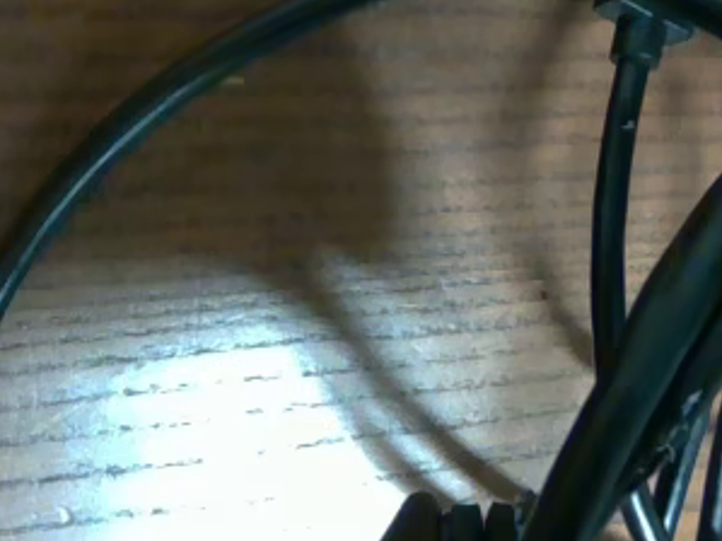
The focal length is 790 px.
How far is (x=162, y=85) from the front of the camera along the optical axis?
10.6 centimetres

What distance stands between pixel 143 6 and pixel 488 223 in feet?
0.191

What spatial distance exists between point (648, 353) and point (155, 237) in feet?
0.230

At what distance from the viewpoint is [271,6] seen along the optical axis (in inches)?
4.18

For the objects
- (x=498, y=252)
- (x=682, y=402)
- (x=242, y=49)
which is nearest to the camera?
(x=682, y=402)

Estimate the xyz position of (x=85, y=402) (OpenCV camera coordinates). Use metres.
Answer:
(-0.039, 0.019, 0.119)

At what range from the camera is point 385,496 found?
0.447 ft

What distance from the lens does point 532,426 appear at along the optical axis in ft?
0.457

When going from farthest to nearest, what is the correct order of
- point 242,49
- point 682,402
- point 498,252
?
point 498,252
point 242,49
point 682,402

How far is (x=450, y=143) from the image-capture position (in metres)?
0.119

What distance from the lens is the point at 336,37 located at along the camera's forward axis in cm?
11.0

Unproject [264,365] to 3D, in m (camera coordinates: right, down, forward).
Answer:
(-0.014, 0.014, 0.123)

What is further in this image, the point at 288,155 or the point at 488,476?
the point at 488,476

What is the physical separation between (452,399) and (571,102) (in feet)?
0.175

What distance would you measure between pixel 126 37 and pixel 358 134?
3.3 cm

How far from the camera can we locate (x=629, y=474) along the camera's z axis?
0.072 m

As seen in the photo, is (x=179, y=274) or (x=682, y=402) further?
(x=179, y=274)

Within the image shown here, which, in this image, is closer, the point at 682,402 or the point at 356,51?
the point at 682,402

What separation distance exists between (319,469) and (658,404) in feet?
0.232

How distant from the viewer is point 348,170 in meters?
0.117

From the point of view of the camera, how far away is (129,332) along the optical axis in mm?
117

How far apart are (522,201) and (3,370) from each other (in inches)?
3.10

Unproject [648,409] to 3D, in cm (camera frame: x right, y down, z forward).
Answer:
(2.7, 1.3, 7.2)
